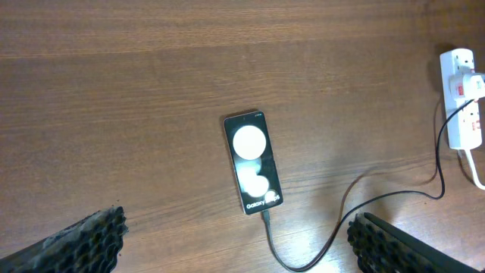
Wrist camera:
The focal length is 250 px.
Determine the axial distance between the fingertips and the phone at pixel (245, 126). In cm, please. A rough figure will do. Leave out the unit.

30

